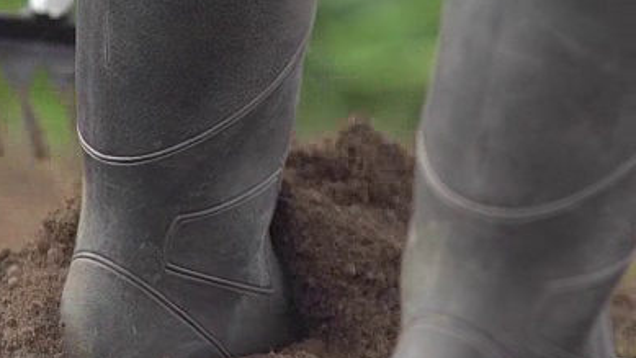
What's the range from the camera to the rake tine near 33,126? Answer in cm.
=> 164.9 centimetres
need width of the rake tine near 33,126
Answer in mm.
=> 9 millimetres
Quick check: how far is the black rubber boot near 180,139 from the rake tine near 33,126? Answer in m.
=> 0.252 metres
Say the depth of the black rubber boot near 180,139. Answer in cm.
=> 141.5 centimetres
